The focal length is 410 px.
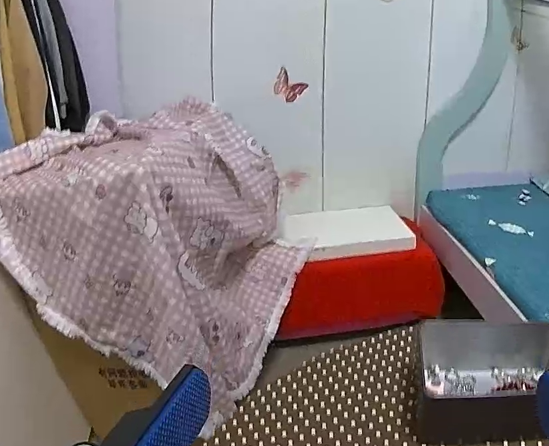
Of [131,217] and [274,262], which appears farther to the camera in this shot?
[274,262]

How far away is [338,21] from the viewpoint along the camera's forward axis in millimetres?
1328

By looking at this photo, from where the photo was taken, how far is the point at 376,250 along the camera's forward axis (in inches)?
52.54

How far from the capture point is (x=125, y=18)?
1279 mm

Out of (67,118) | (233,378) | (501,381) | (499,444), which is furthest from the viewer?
(67,118)

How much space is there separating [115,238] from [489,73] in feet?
4.677

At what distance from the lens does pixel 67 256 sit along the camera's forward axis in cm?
79.4

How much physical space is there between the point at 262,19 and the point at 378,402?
132.1 cm

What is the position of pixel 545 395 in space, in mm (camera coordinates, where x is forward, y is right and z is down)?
(86, 72, 47)

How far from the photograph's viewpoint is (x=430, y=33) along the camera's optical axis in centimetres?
133.5

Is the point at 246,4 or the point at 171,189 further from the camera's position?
the point at 246,4

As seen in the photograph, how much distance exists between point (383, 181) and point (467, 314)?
633 millimetres

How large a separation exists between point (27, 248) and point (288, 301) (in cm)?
84.0

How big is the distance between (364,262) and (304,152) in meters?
0.484

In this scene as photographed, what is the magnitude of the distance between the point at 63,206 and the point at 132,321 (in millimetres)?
286

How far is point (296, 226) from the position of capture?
58.60 inches

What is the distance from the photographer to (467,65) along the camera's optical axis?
1382mm

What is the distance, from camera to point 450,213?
54.13 inches

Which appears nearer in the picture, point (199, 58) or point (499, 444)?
point (499, 444)

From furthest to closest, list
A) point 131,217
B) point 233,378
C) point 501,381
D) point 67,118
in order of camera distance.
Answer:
point 67,118
point 233,378
point 131,217
point 501,381

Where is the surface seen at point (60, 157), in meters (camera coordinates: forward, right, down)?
(0.905, -0.537, -0.164)

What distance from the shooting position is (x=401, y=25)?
1.329m

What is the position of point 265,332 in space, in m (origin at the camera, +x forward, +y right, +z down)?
(1.177, -0.033, 0.317)
